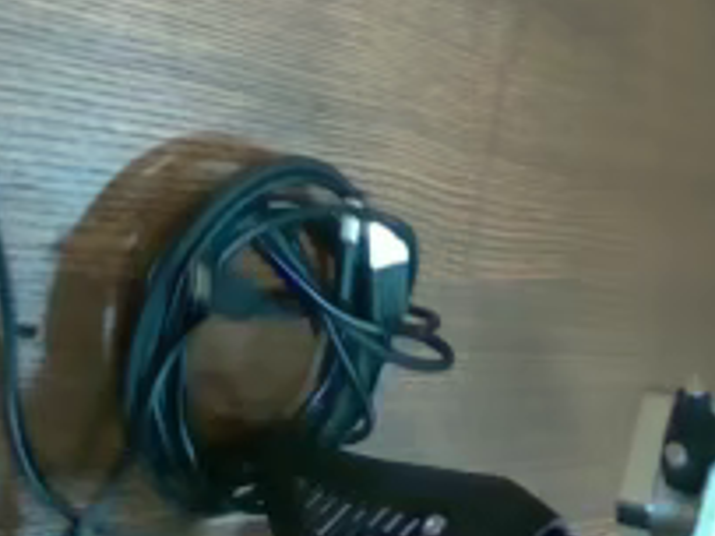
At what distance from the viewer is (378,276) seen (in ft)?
1.142

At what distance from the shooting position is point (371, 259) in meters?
0.345

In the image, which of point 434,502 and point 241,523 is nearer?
point 434,502

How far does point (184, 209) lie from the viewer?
303 mm

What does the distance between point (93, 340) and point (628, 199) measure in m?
0.288

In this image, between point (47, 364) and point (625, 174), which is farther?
point (625, 174)

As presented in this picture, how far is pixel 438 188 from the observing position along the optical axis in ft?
1.280

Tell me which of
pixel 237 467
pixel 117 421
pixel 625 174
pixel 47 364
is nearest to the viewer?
pixel 47 364

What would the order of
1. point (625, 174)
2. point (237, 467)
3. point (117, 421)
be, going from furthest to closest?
point (625, 174), point (237, 467), point (117, 421)

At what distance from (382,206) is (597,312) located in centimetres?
16.6

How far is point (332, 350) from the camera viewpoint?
1.125 ft

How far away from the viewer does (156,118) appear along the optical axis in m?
0.290

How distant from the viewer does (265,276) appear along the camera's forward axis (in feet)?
1.056

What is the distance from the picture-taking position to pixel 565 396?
486 millimetres

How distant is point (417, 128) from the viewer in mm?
376

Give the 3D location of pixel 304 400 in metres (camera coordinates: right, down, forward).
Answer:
(-0.016, 0.039, 0.350)

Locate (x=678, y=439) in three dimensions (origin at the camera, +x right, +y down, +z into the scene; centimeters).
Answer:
(8.4, 4.4, 30.3)

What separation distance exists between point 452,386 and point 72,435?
16.8 cm

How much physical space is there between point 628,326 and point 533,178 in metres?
0.120

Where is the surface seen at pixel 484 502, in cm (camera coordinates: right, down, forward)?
(3.0, 5.6, 28.0)

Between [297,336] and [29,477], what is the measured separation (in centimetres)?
9.5

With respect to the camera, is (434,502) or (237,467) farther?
(237,467)

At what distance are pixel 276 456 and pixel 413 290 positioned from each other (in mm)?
87
